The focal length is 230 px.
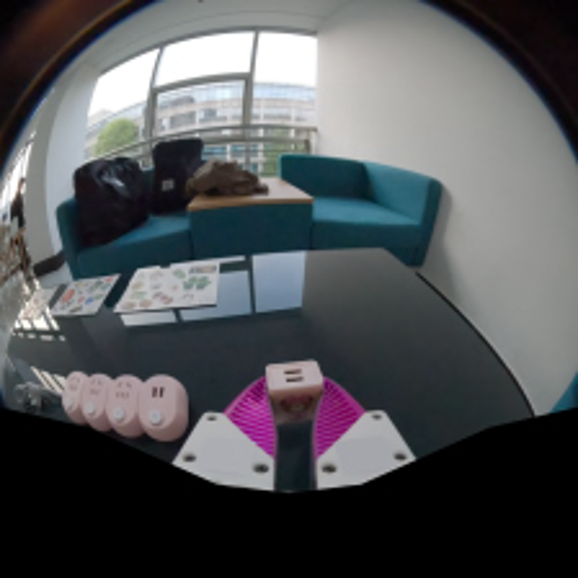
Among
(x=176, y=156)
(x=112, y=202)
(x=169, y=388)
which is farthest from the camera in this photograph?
(x=176, y=156)

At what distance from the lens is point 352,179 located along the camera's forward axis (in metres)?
1.458

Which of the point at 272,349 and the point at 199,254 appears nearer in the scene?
the point at 272,349

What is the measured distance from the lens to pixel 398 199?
1.164m

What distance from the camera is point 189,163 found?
1070mm

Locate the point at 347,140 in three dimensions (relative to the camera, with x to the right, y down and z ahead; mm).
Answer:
(526, -1348, 1691)

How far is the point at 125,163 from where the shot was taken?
839mm

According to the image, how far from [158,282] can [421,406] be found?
1.827ft

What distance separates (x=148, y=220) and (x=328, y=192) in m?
1.184

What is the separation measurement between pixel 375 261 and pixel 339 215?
0.504 m

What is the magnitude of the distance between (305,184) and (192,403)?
1.490 metres

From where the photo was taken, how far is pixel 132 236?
80.9 centimetres

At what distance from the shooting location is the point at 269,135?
2.339 metres

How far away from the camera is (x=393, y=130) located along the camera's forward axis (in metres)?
1.091

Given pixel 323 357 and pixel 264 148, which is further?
pixel 264 148

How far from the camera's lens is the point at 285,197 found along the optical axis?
0.841m

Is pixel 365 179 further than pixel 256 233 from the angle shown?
Yes

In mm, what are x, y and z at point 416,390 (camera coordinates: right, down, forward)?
(185, 149, 265)

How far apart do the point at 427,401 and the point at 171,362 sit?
38.0 centimetres

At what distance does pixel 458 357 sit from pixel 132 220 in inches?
51.71

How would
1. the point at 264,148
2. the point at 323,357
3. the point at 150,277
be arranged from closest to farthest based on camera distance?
the point at 323,357 → the point at 150,277 → the point at 264,148

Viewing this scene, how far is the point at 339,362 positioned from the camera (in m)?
0.313

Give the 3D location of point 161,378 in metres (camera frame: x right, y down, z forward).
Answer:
(-0.151, 0.106, 0.219)
